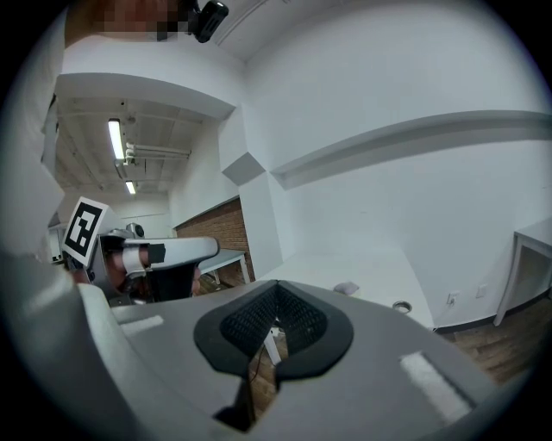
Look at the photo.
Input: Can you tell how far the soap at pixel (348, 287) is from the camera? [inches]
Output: 16.5
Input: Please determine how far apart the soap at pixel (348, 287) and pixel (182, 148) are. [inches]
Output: 139.6
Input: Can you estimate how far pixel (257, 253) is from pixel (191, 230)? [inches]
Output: 113.7
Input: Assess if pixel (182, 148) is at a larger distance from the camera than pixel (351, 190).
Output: Yes.
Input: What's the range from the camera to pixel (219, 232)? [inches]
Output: 81.0
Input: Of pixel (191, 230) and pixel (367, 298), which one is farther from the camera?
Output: pixel (191, 230)
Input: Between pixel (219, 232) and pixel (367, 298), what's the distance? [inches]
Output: 83.3
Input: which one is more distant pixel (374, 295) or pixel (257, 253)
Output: pixel (257, 253)
